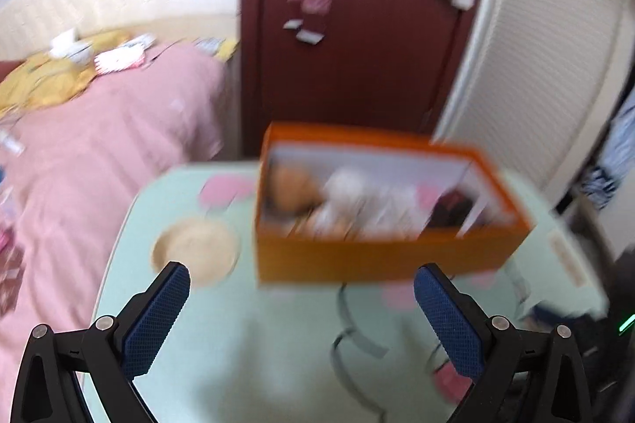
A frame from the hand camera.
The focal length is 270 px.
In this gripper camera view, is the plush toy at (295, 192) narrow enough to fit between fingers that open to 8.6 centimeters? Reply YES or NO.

YES.

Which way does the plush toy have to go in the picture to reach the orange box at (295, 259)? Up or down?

Down.

